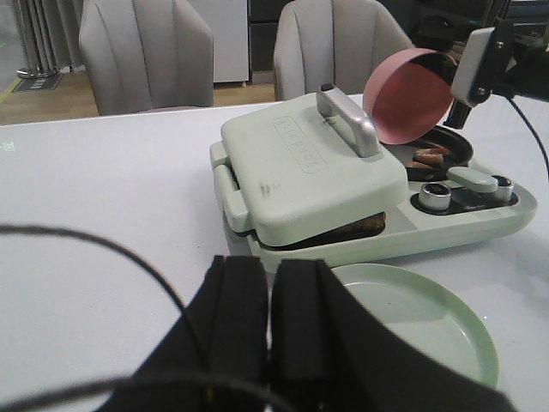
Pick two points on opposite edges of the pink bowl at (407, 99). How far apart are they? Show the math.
Real size: about 13.0 cm
Edges: (404, 142), (411, 48)
Apparent size = sqrt((411 - 404)^2 + (142 - 48)^2) = 94 px
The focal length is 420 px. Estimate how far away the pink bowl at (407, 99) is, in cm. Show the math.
Distance = focal length * real size / apparent size = 420 * 13.0 / 94 = 58.1 cm
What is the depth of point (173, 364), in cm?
7.1
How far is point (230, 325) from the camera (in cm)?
8.3
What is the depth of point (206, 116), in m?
0.88
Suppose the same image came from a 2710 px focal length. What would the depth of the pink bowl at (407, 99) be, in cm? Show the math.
Distance = focal length * real size / apparent size = 2710 * 13.0 / 94 = 374.8 cm
